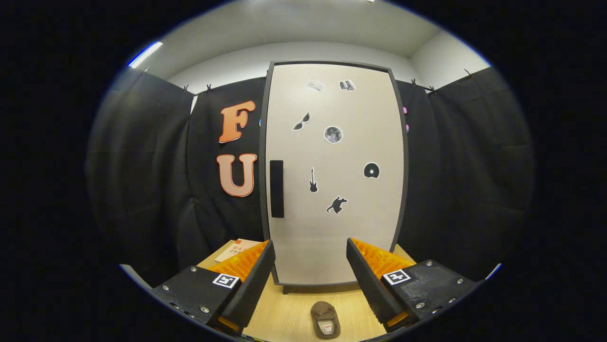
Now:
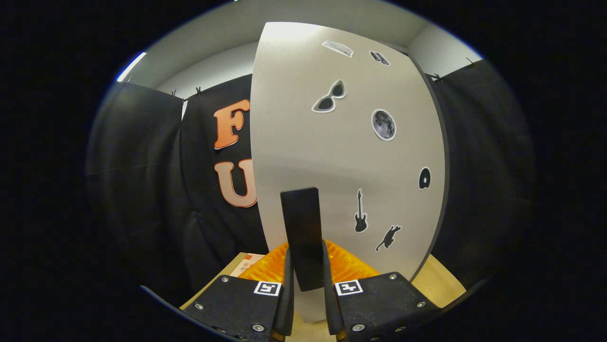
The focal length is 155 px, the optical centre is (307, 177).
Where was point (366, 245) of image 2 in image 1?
[322, 210]
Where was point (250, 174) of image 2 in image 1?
[248, 167]
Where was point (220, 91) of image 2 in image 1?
[228, 91]
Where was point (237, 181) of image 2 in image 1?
[236, 172]
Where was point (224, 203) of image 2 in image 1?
[222, 191]
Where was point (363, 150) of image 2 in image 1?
[321, 148]
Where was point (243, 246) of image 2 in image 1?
[233, 234]
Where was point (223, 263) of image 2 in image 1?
[212, 248]
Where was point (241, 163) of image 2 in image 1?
[241, 157]
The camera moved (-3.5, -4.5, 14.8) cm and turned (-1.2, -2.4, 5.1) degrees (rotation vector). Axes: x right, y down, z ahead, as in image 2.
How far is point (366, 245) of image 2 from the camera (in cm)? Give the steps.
In image 1: (322, 210)
Lens distortion: too large to triangulate
Depth by eye ~ 21.0 cm
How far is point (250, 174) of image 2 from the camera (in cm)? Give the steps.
In image 1: (248, 167)
Lens distortion: small
With the camera's turn undone = (248, 167) rotated by (1.2, 2.4, -5.1) degrees = (254, 169)
Shift in y = 169 - 174 = -5 px, too small to triangulate
Depth by eye ~ 83.9 cm
